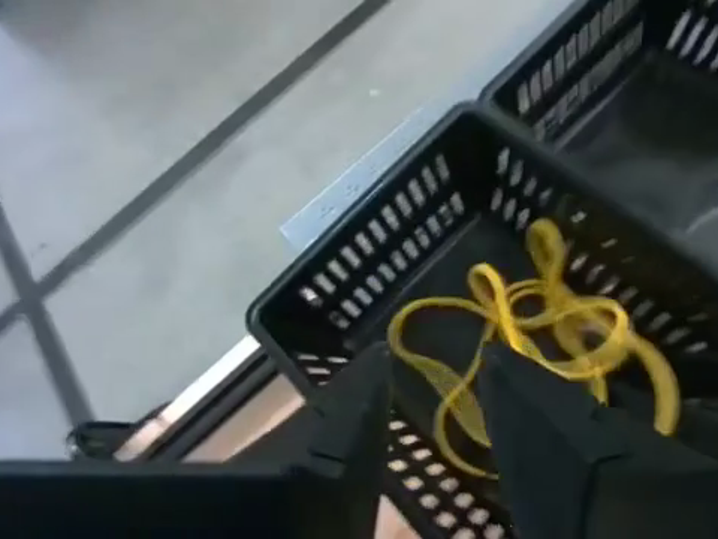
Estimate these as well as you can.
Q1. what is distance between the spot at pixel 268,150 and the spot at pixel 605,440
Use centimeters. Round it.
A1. The direct distance between the spot at pixel 268,150 and the spot at pixel 605,440 works out to 91 centimeters.

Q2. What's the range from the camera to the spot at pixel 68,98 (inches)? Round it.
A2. Seen from the camera, the spot at pixel 68,98 lies at a depth of 46 inches.

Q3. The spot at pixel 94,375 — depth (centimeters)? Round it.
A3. The spot at pixel 94,375 is at a depth of 88 centimeters.

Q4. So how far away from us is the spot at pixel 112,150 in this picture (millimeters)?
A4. Along the camera's viewing axis, the spot at pixel 112,150 is 1068 millimeters out.

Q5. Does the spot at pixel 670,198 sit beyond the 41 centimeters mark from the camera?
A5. no

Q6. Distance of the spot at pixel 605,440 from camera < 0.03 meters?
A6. no

